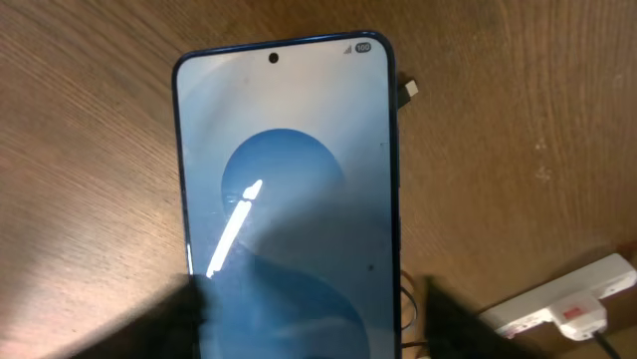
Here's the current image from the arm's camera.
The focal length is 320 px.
Q: the depth at the surface at (258,175)? (Unit: mm) Reply in plain English.
A: The z-distance from the camera to the surface at (258,175) is 85 millimeters.
Q: Say the depth of the surface at (603,225). (Unit: mm) Reply in plain English.
A: The depth at the surface at (603,225) is 330 millimeters.
Q: Along the viewing direction, how far away is the surface at (35,293)? (Unit: mm) Reply in plain English.
A: Along the camera's viewing axis, the surface at (35,293) is 234 millimeters out.
